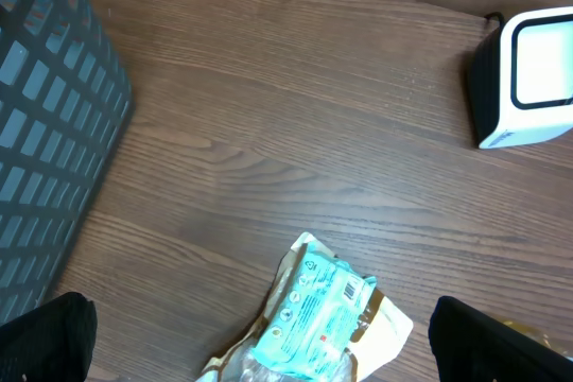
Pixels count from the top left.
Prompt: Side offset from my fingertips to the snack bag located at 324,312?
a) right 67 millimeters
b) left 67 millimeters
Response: a

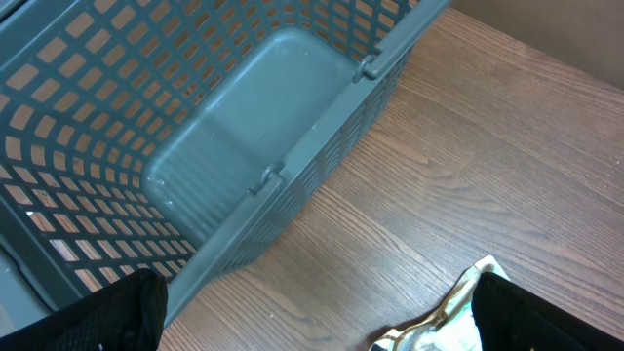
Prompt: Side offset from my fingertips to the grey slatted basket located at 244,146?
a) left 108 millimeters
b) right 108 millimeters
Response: a

